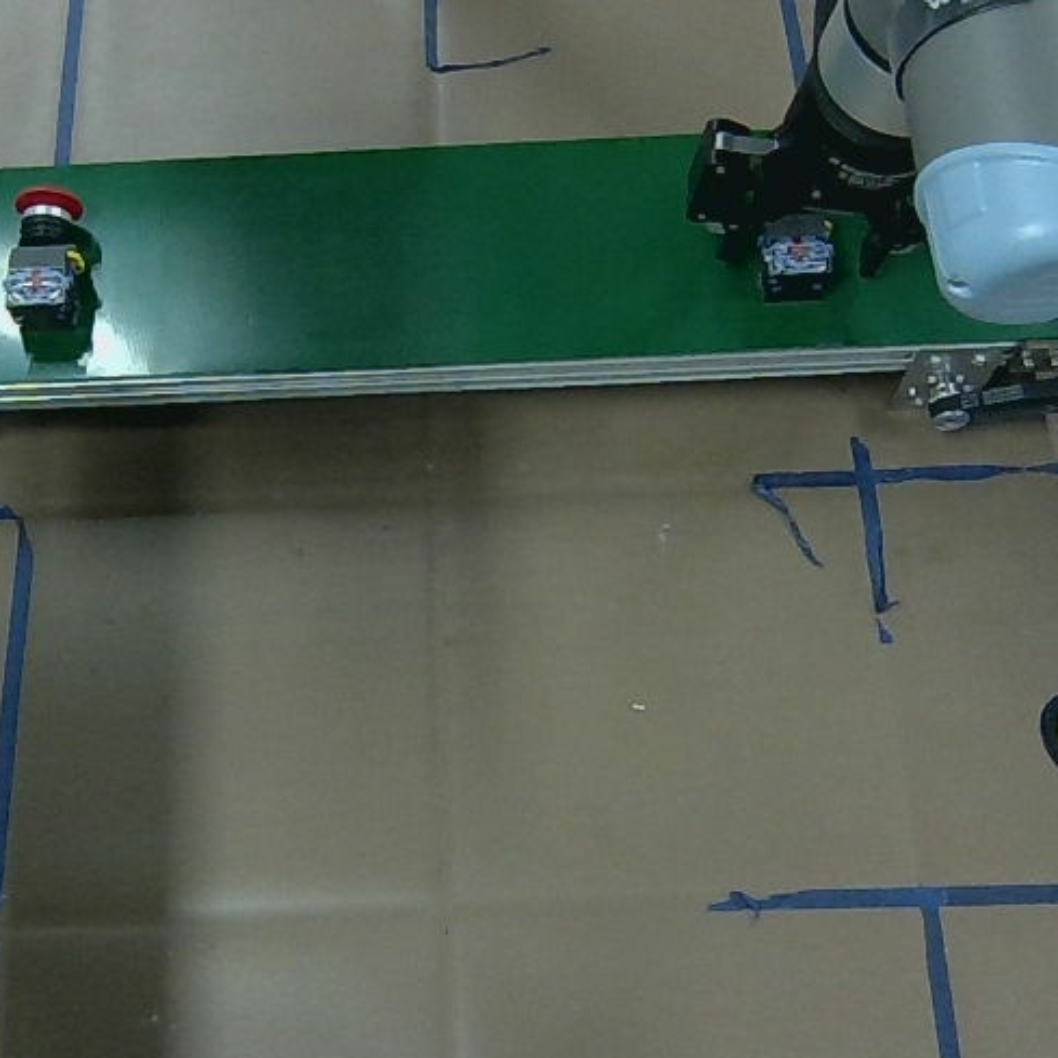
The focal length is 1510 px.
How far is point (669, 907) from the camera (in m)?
0.780
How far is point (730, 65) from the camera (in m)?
1.000
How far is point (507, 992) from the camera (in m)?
0.769
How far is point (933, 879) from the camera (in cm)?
77.9
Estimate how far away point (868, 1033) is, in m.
0.751
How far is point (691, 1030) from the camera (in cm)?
75.5
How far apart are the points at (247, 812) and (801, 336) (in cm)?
39.9
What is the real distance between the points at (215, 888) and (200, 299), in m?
0.329
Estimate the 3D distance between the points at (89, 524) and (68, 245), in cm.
16.2
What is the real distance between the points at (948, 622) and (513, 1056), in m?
0.334
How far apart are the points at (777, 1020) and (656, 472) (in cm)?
30.8
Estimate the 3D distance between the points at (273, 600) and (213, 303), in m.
0.174
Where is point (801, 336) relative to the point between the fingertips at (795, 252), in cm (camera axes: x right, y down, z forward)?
0.0, 4.9, -1.3
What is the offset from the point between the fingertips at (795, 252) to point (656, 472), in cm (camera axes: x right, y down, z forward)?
-7.2, 12.3, 3.5
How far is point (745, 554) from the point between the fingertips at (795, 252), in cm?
17.3
